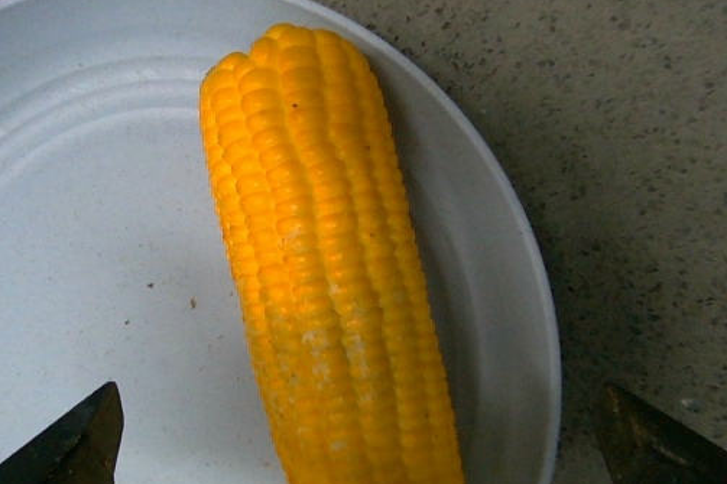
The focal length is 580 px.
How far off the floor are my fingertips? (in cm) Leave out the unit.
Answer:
7.5
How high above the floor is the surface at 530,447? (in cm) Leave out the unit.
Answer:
2.8
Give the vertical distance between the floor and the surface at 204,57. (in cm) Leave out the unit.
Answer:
1.7
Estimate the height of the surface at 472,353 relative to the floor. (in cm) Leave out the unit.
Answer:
1.6
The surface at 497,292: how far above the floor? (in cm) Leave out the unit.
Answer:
2.4
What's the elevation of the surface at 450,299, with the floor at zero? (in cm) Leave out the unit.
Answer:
1.5
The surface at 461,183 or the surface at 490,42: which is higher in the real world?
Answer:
surface at 461,183
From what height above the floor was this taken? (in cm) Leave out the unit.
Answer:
17.7
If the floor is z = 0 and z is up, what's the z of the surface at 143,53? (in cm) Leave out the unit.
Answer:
1.7
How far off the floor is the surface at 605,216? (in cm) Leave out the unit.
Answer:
0.0
